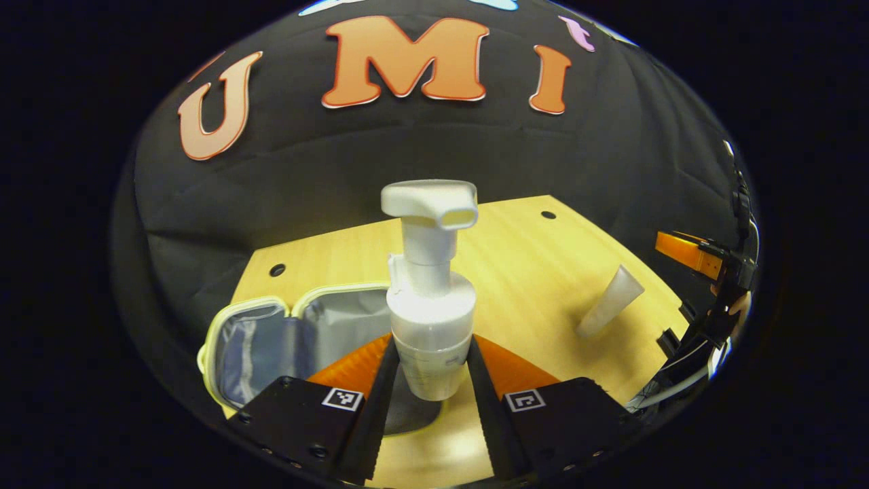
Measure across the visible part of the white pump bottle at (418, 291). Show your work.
Physical size ~ 4.2 cm
Edges: (388, 293), (474, 288)
Size in pixels = sqrt((474 - 388)**2 + (293 - 288)**2) = 86 px
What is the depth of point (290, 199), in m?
0.50
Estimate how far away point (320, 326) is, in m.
0.35
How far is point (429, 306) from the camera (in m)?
0.10
